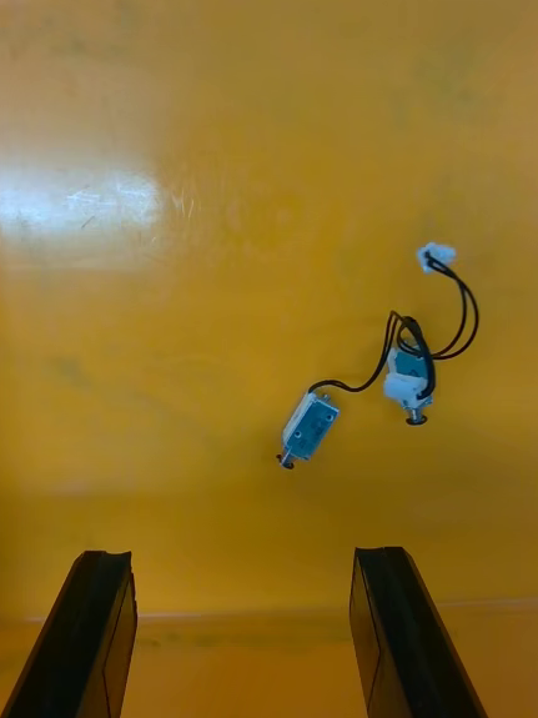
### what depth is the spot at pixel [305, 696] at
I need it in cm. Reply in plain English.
Roughly 16.4 cm.

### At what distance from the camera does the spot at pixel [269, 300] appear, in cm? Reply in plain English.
I'd estimate 16.1 cm.

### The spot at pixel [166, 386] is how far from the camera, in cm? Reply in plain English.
It's roughly 16.7 cm from the lens.

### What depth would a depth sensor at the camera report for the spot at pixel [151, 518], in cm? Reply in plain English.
Around 17.9 cm.

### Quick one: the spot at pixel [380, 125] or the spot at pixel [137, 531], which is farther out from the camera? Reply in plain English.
Probably the spot at pixel [137, 531].

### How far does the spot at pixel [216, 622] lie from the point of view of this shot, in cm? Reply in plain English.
Estimated at 18.9 cm.

